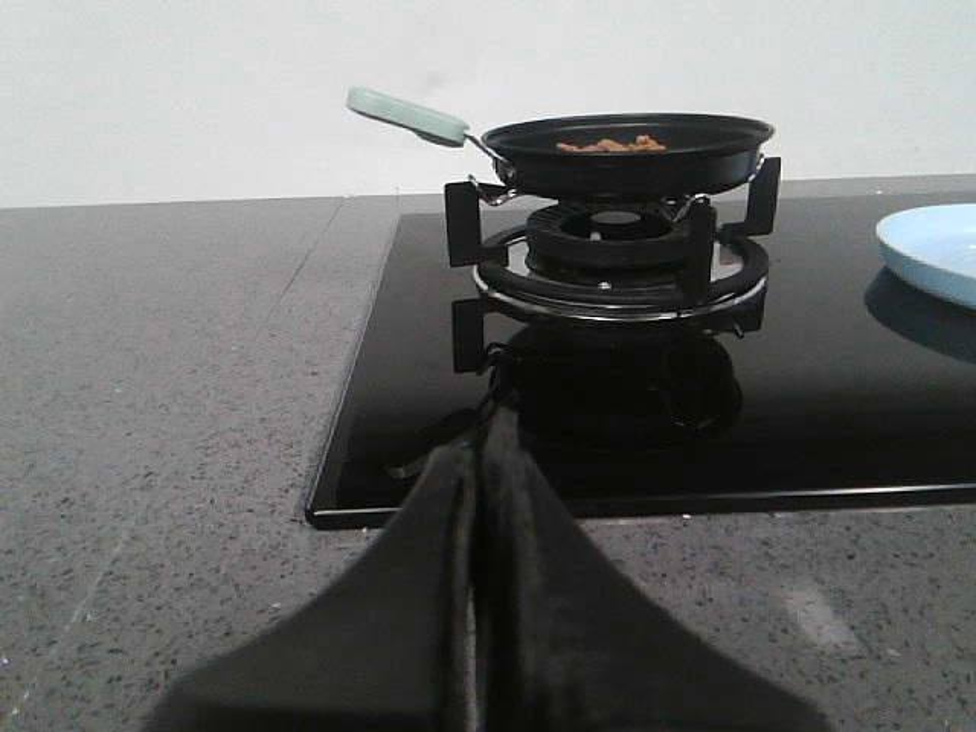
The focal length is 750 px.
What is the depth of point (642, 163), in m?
0.359
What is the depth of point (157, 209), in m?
0.688
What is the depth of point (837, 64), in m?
0.685
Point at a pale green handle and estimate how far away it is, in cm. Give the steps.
Location: (406, 115)
Endpoints: (346, 97), (471, 138)
Size in pixels = √((471 - 346)² + (138 - 97)²) = 132 px
Physical size ≈ 6.7 cm
Distance = focal length × physical size / size in pixels = 750 × 6.7 / 132 = 38.1 cm
